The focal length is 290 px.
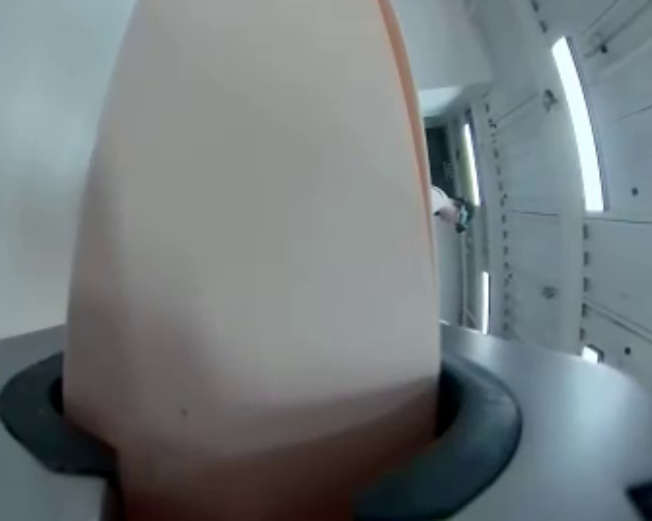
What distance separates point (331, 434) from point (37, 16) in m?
0.286

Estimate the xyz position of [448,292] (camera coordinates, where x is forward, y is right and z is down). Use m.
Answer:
(5.540, 2.214, 0.638)

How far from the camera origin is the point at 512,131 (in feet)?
11.657

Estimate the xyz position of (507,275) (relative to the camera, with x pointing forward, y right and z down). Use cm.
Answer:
(447.1, 274.8, 34.0)

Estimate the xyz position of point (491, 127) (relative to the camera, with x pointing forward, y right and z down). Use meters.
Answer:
(4.181, 2.697, -1.884)

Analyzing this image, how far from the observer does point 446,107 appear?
15.032 ft

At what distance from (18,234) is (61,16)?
0.176 m

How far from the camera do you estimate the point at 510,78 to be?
314.7 cm

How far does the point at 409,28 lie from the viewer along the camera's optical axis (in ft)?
11.157

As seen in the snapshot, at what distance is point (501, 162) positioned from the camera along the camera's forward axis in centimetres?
415.4

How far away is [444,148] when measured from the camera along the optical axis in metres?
5.455

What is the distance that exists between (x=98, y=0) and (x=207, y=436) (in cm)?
31.0

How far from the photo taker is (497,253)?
4485 millimetres

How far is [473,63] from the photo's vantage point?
347.1 cm

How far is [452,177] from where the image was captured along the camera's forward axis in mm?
5567
